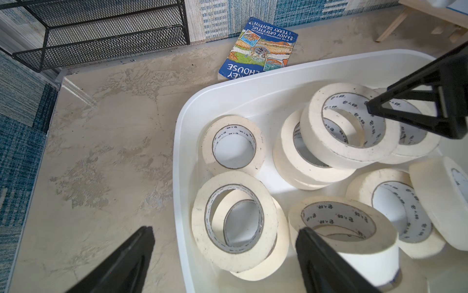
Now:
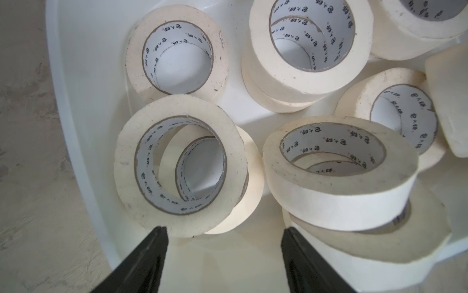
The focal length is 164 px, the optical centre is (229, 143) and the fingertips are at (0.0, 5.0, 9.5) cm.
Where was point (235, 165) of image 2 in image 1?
[269, 223]
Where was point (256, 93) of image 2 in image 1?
[283, 173]
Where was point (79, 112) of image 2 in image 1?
[181, 174]
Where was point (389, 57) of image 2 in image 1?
[380, 161]
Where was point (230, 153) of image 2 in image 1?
[267, 213]
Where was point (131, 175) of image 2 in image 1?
[202, 218]
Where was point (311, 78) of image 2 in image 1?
[321, 171]
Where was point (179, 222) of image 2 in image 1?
[228, 259]
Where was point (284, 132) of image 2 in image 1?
[304, 205]
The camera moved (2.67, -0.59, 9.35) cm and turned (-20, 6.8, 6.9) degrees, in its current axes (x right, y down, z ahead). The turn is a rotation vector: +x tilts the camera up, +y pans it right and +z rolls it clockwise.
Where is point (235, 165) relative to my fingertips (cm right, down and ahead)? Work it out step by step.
Match in image 1: (269, 223)
Lens distortion: small
Corrected for the turn = (269, 223) rotated by (20, -6.8, -6.9) degrees = (251, 156)
Shift in x = 251 − 235 = 16 px
Pixels from centre = 251 − 229 = 22 px
Depth = (focal length × move right − pixels from centre × move ahead) / shift = (164 × 2.67 − 22 × 9.35) / 16 = (437.88 − 205.7) / 16 = 232.18 / 16 = 14.5 cm
Right of the camera = (x − centre x) × depth / focal length = (235 − 229) × 14.5 / 164 = 0.5 cm
Down from the camera = (y − centre y) × depth / focal length = (165 − 143) × 14.5 / 164 = 1.9 cm
From the fingertips = (right, down, depth) − fingertips = (0.5, 1.9, 14.5) − (0.0, 5.0, 9.5) = (0.5, -3.1, 5.0) cm
Between the fingers? no
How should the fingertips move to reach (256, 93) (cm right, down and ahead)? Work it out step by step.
Match in image 1: (283, 173)
Lens distortion: small, but non-square pixels can throw off triangulation
Estimated depth ≈ 19.8 cm
Right of the camera ≈ 3.2 cm
Down from the camera ≈ -5.5 cm
From the fingertips = (right, down, depth) − fingertips = (3.2, -5.5, 19.8) − (0.0, 5.0, 9.5) = (3.2, -10.5, 10.3) cm
Between the fingers? no
